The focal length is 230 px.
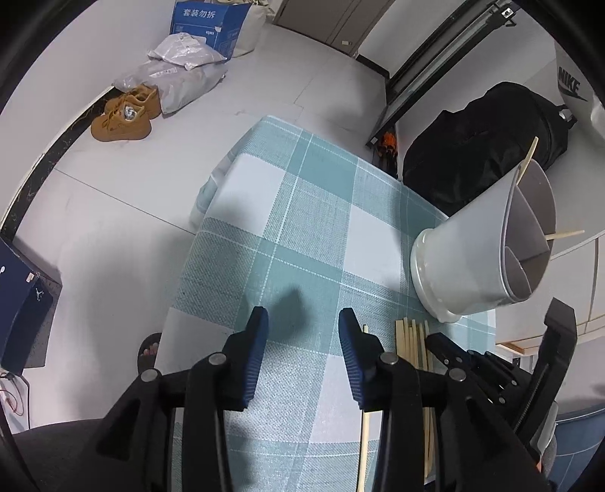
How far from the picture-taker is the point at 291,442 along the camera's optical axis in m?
0.130

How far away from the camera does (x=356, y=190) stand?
9.37 inches

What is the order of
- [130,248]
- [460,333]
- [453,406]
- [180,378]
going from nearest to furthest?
[453,406]
[180,378]
[460,333]
[130,248]

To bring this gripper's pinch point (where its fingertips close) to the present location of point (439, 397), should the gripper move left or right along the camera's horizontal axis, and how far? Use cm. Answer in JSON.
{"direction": "right", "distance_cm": 4.6}

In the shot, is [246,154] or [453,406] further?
[246,154]

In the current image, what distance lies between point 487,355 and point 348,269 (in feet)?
0.610

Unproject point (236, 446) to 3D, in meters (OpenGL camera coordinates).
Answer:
(-0.044, -0.128, -0.116)

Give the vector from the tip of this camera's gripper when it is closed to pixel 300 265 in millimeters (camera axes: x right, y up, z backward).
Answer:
(-1, 29, -51)

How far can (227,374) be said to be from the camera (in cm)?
7.4

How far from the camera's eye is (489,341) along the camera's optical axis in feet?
0.869

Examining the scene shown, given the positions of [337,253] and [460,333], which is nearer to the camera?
[337,253]

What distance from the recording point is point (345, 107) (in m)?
1.064

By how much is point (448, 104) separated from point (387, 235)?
3.021ft

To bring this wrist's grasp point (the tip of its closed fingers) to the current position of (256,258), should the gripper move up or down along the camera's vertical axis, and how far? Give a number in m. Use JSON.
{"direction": "up", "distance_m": 0.034}

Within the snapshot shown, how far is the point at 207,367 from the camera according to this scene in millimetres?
74

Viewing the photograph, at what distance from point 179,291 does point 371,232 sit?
0.181 meters

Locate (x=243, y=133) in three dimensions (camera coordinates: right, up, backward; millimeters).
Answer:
(-209, 448, -734)

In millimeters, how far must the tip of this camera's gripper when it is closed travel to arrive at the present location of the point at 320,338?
48

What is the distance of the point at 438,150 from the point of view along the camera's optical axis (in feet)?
1.408

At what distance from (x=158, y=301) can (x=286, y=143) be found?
18.57 inches

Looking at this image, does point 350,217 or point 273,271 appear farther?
point 350,217

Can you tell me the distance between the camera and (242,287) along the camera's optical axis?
157 millimetres

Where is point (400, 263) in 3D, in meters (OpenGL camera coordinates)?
(0.103, -0.005, -0.229)

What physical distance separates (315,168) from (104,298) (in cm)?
56.8

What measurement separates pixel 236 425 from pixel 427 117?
1192 mm

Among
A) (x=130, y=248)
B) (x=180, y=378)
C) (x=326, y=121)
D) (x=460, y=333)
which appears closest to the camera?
(x=180, y=378)

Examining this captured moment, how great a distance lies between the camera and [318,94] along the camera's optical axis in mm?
1018
